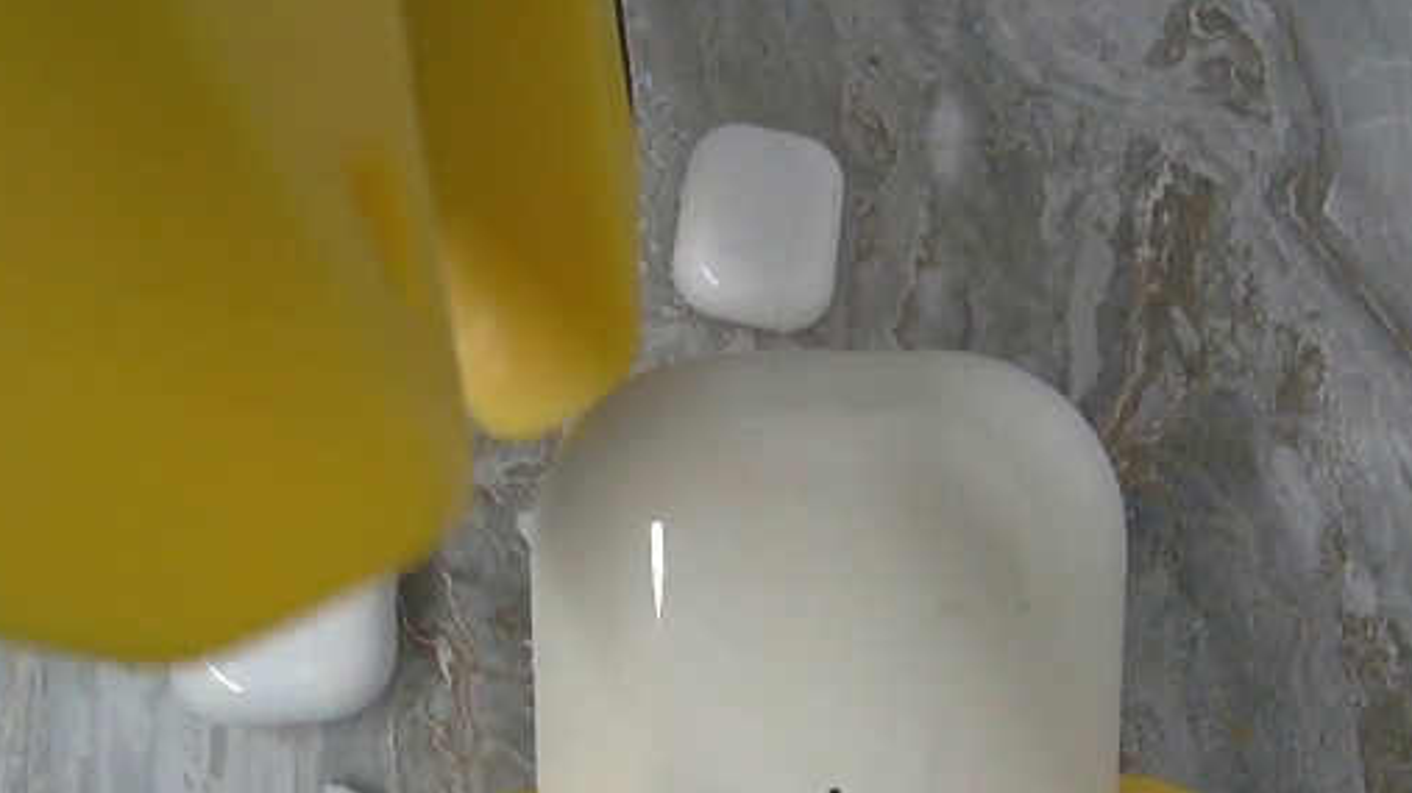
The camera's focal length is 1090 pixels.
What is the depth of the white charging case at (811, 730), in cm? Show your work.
True size: about 4.2 cm
Edge pixels: (538, 730), (1118, 730)
Size in the image = 1118 - 538 = 580 px
Depth = focal length * true size / size in the image = 1090 * 4.2 / 580 = 7.9 cm
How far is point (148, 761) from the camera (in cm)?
23.0
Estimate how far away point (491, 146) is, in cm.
9.2
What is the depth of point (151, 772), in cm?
23.0
